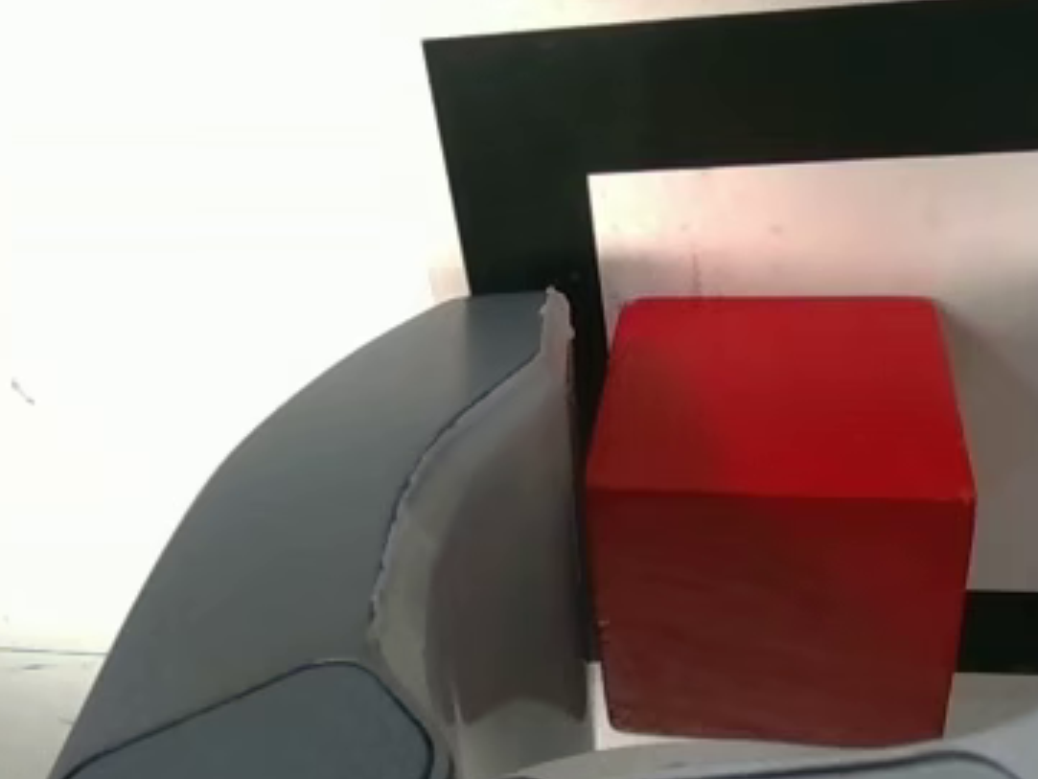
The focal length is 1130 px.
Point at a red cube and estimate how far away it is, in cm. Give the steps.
Position in the image: (777, 455)
Opposite edges: (588, 521), (973, 521)
Apparent size = 973 − 588 = 385 px
Real size ≈ 3.9 cm
Depth = focal length × real size ÷ apparent size = 1130 × 3.9 ÷ 385 = 11.4 cm
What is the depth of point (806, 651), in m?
0.121
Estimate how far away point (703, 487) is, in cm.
11.5
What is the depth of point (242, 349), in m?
0.165
